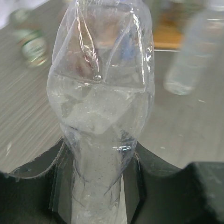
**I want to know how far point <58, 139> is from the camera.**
approx. 35.0 cm

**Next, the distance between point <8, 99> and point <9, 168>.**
approx. 16.0 cm

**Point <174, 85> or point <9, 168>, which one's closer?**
point <9, 168>

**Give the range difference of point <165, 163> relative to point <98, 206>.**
approx. -2.1 cm

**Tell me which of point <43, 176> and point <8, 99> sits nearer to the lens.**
point <43, 176>

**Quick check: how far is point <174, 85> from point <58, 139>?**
approx. 28.0 cm

